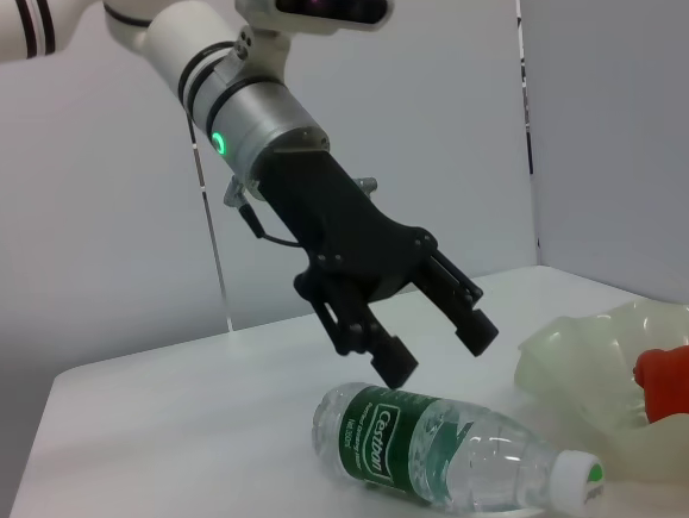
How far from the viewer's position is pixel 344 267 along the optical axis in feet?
1.261

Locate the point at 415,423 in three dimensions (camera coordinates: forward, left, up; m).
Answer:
(0.419, -0.042, -0.096)

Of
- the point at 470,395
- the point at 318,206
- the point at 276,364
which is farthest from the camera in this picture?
the point at 276,364

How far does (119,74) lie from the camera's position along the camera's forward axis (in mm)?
810

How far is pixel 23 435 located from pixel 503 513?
64.2 centimetres

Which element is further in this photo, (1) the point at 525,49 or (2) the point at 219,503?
(1) the point at 525,49

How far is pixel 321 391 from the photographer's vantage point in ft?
2.092

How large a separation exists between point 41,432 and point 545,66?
65.7 cm

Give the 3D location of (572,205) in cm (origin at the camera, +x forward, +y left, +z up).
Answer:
(84.5, -26.9, 6.3)

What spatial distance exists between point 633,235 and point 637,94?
144mm

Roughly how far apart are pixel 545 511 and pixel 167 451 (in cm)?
29.6

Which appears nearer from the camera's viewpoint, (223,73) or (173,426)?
(223,73)

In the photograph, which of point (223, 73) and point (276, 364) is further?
point (276, 364)

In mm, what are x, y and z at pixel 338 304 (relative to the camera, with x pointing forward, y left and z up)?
(383, 3, -24)

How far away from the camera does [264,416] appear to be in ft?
1.981

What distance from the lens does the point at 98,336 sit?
85.4 cm

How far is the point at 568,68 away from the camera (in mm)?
800

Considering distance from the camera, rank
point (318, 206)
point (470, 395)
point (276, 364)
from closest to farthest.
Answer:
1. point (318, 206)
2. point (470, 395)
3. point (276, 364)

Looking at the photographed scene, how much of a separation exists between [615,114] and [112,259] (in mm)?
575

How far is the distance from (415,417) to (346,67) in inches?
21.14

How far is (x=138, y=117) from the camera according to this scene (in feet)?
2.698

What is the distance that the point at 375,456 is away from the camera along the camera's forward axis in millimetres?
428

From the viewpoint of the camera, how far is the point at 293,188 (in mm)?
405
